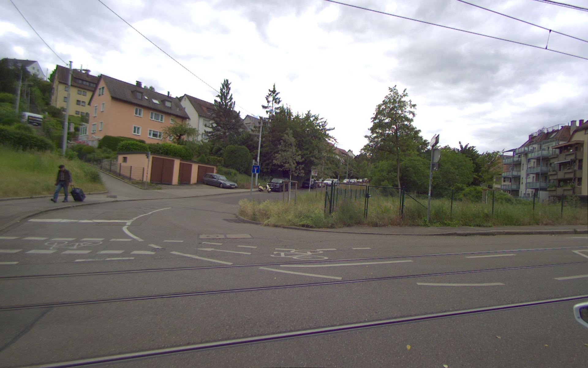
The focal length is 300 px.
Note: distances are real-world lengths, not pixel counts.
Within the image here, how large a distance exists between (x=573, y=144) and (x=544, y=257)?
65702 millimetres

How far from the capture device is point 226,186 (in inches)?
1261

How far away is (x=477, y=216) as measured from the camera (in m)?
13.9

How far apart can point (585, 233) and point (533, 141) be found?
6476 centimetres

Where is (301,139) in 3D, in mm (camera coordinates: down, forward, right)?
(-6918, 46315, 851)

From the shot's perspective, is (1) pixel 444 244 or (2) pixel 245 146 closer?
(1) pixel 444 244

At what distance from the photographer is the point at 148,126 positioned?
48558 mm

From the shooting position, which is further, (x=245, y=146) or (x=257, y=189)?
(x=245, y=146)

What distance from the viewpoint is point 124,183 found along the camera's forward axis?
26.3m

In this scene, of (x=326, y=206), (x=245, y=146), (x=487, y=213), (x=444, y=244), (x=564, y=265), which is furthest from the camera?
(x=245, y=146)

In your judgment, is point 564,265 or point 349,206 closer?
point 564,265

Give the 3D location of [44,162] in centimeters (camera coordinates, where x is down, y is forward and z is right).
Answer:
(-164, 2141, -1787)

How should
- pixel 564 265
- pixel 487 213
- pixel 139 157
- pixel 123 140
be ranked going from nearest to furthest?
1. pixel 564 265
2. pixel 487 213
3. pixel 139 157
4. pixel 123 140

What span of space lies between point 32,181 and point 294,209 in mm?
13753

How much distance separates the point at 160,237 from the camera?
26.4ft

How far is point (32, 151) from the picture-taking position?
23230 millimetres

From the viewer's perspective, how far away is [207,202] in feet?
62.9

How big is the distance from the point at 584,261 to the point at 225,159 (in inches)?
1532

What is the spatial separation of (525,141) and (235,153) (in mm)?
65724

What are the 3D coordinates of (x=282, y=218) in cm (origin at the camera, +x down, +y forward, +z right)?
(126, 1243, -55)

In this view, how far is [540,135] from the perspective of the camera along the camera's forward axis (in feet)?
211

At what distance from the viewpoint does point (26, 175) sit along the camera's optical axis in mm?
16217

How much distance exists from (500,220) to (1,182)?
919 inches
